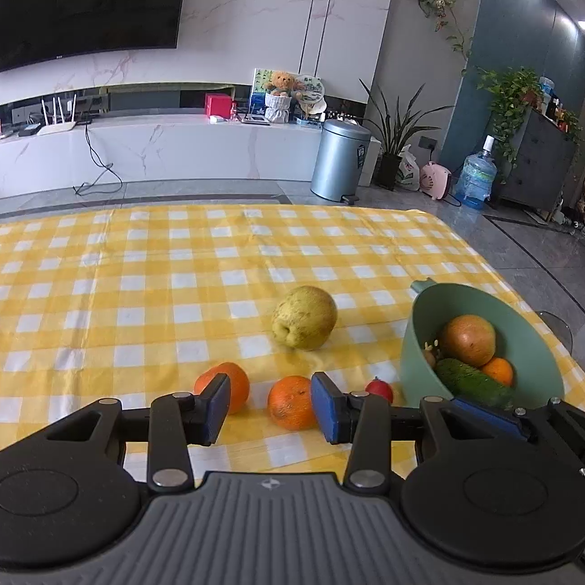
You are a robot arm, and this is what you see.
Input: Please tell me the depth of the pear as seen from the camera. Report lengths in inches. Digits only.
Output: 11.8
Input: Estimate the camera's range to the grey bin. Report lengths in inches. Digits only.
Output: 57.2
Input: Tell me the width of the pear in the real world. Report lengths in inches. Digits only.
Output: 2.2
